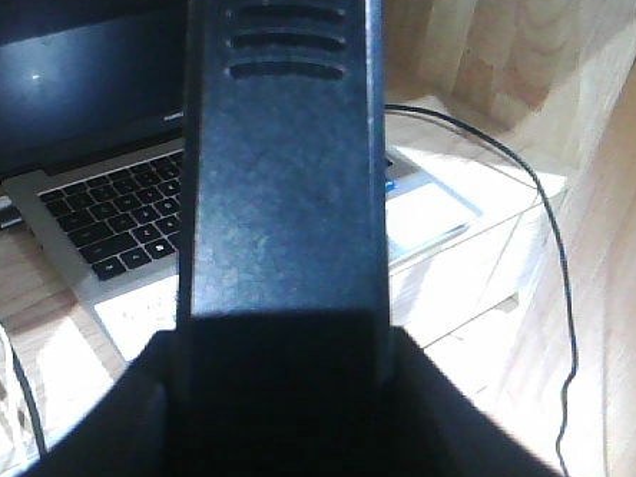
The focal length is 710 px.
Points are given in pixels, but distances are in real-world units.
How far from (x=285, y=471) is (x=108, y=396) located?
2.5 centimetres

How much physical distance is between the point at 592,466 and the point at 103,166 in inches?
30.18

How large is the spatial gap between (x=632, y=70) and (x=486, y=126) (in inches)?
5.90

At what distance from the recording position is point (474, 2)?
2.356 feet

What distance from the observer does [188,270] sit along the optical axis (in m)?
0.10

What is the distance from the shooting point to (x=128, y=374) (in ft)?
0.31

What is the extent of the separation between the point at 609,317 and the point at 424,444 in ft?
2.80

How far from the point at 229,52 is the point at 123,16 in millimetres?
517

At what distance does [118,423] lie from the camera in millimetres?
81

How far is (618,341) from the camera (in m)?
0.87

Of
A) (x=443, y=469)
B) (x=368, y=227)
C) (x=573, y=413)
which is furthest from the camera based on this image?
(x=573, y=413)

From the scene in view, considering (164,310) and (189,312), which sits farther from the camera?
(164,310)

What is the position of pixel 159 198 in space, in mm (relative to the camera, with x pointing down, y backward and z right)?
(-32, -560, -127)

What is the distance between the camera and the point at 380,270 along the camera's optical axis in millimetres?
100

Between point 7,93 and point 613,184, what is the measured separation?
0.62 m

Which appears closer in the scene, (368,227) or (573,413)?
(368,227)

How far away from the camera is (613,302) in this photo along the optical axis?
0.85 meters

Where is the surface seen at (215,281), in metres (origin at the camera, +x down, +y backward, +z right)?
(0.006, -0.096, -0.014)

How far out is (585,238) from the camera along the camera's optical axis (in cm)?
84.5

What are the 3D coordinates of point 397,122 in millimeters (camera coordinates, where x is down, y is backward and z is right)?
(-119, -722, 81)

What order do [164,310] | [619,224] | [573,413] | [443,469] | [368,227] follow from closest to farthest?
1. [443,469]
2. [368,227]
3. [164,310]
4. [619,224]
5. [573,413]

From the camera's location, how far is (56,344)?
453 mm
